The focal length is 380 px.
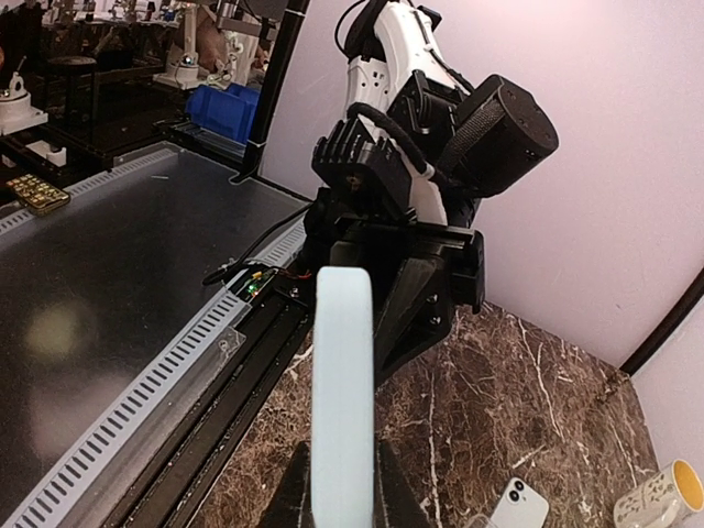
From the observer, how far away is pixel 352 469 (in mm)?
63

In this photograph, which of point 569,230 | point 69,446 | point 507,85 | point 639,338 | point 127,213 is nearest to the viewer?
point 507,85

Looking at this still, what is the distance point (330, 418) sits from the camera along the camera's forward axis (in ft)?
0.219

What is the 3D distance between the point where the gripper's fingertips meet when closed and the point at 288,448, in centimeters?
29.2

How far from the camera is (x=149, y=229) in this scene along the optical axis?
21.05 inches

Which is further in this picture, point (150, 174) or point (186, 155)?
point (186, 155)

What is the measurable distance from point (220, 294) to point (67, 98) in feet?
7.762

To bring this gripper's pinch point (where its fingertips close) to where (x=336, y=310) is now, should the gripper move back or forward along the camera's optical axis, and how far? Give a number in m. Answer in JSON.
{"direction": "back", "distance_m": 0.018}

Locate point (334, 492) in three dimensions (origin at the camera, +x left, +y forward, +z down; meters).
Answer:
(0.001, 0.062, 0.042)

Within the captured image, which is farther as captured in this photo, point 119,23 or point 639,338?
point 119,23

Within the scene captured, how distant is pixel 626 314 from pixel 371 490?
35.21 inches

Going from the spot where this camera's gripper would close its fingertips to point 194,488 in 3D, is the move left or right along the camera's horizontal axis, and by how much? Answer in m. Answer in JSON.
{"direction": "left", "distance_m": 0.133}

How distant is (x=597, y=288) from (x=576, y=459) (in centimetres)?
39.4

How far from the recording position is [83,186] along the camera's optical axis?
553 millimetres

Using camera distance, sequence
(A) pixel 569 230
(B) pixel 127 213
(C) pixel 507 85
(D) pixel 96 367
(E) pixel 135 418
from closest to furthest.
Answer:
1. (C) pixel 507 85
2. (E) pixel 135 418
3. (D) pixel 96 367
4. (B) pixel 127 213
5. (A) pixel 569 230

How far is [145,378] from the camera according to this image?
346mm

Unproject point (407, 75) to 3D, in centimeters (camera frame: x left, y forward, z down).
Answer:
(-6.2, 32.1, -17.9)

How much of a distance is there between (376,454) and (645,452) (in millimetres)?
753

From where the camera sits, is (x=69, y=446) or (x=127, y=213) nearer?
(x=69, y=446)

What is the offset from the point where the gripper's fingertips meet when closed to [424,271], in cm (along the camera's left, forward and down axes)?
(-4.4, 10.6, -4.9)

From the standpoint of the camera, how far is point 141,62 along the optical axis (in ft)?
10.322

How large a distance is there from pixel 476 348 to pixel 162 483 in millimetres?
496

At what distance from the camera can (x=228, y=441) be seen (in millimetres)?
332

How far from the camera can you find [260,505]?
0.289 metres

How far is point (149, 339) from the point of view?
386 mm

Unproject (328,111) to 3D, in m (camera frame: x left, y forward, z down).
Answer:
(0.026, 0.695, -0.299)

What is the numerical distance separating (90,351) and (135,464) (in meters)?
0.140
